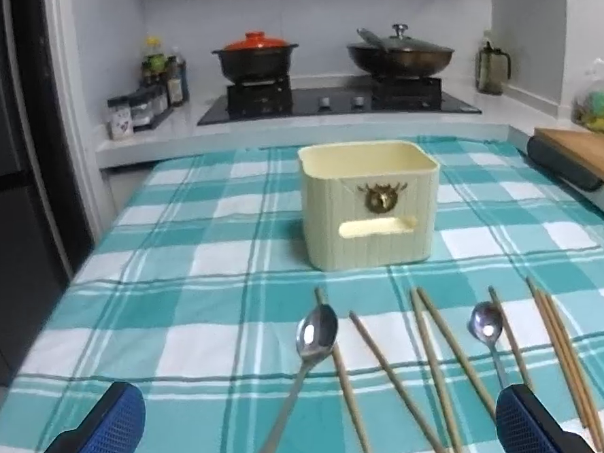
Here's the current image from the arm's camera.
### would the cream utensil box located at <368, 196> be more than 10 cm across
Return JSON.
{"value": true}

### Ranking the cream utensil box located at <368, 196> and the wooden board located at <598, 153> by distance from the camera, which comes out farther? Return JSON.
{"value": "wooden board"}

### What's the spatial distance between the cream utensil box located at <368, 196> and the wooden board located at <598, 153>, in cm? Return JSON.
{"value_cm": 56.6}

